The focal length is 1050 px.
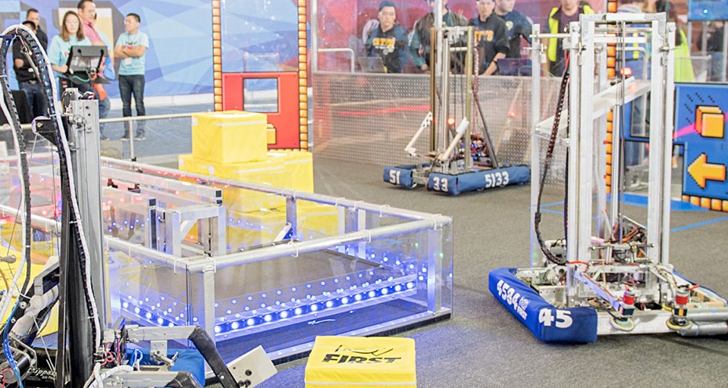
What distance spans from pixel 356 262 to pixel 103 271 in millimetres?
2152

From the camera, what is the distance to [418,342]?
19.1 ft

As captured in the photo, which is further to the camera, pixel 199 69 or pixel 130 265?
pixel 199 69

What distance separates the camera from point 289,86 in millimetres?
13169

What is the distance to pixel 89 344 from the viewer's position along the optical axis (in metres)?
4.03

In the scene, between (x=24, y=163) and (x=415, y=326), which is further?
(x=415, y=326)

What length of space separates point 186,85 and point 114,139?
272 inches

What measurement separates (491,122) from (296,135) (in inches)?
106

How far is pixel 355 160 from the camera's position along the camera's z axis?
43.1 ft

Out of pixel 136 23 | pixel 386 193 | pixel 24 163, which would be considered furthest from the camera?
pixel 136 23

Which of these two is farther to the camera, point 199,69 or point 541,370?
point 199,69

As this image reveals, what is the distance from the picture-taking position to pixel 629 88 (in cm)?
590

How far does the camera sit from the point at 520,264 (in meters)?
7.70

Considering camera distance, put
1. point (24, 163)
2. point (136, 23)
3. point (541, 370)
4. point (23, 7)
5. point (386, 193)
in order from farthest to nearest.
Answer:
point (23, 7)
point (136, 23)
point (386, 193)
point (541, 370)
point (24, 163)

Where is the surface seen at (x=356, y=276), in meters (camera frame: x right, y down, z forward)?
(-0.05, 0.48, 6.08)

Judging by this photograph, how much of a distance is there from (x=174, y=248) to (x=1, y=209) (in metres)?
1.37

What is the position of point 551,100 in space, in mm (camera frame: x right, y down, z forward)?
(1941, -968, 11173)

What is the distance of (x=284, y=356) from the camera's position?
5.51 m

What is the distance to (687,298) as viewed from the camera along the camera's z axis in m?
5.83

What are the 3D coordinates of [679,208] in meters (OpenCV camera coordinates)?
(2.90, 0.14, 9.96)

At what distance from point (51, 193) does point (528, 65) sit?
578 cm

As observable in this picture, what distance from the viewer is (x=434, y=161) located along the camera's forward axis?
11.0 m

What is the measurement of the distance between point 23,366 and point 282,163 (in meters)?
4.79
